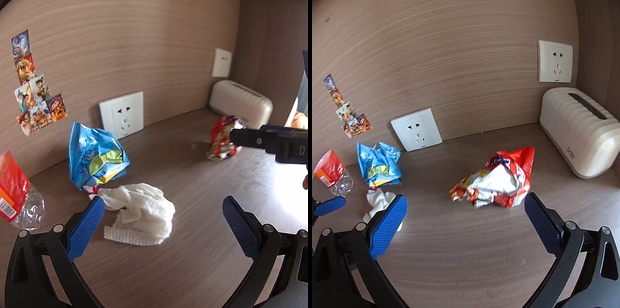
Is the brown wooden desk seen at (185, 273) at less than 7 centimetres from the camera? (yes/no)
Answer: No.
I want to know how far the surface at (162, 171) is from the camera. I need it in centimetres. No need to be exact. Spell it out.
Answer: Twenty-three centimetres.
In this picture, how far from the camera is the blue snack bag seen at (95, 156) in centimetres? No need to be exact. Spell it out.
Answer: Eighteen centimetres.
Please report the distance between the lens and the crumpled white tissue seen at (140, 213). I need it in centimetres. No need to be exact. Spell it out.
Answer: Fifteen centimetres.
